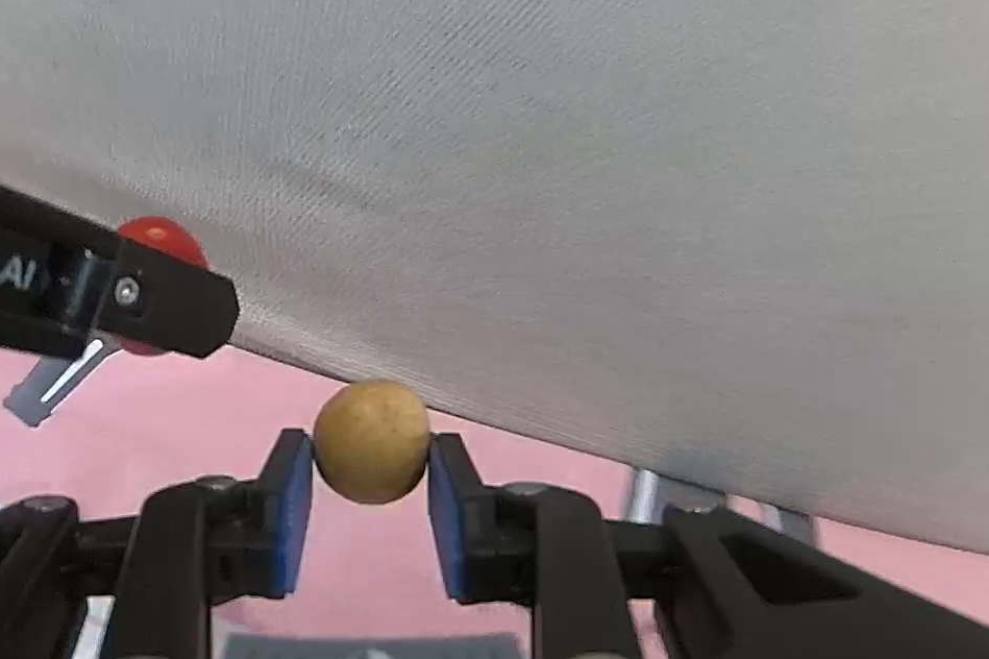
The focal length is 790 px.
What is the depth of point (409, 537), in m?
0.266
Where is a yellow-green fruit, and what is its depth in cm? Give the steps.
Location: (370, 428)
Edge pixels: (372, 381), (372, 504)
Span in the image = 504 - 381 = 123 px
True span ~ 2.3 cm
Distance = focal length * true span / span in the image = 790 * 2.3 / 123 = 14.8 cm
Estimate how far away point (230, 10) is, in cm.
29.7
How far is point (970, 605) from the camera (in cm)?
22.8
